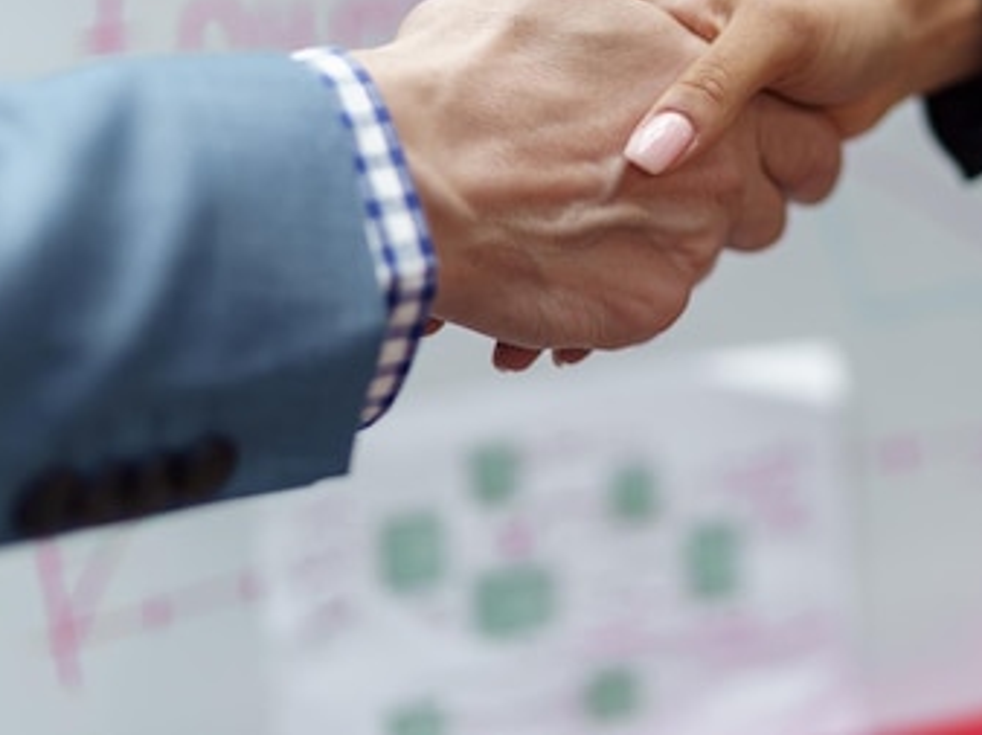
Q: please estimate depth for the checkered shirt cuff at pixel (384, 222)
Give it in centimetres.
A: It's 77.4 centimetres away.
